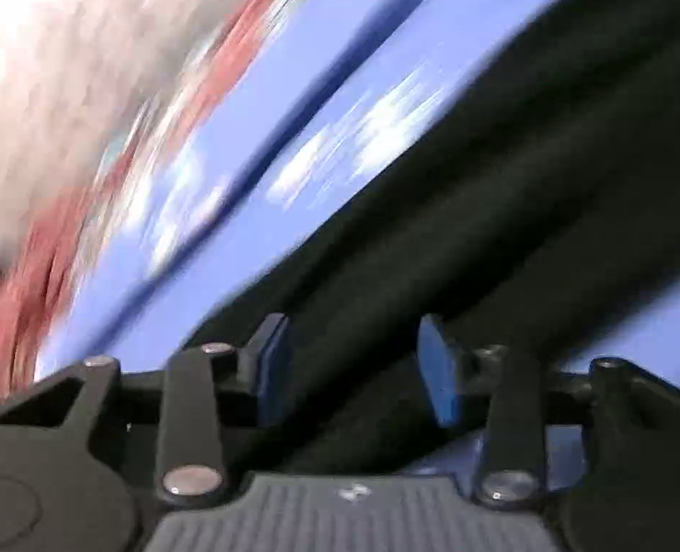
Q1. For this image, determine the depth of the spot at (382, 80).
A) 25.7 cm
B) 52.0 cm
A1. B) 52.0 cm

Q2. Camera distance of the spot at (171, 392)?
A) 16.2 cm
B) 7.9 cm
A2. B) 7.9 cm

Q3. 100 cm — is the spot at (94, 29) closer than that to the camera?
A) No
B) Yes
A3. A) No

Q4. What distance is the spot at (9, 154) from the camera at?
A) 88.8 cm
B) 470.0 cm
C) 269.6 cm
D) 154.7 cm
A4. D) 154.7 cm

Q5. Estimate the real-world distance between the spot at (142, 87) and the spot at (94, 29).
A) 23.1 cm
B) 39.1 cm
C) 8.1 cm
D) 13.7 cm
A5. A) 23.1 cm

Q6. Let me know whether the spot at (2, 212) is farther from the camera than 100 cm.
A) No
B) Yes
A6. B) Yes

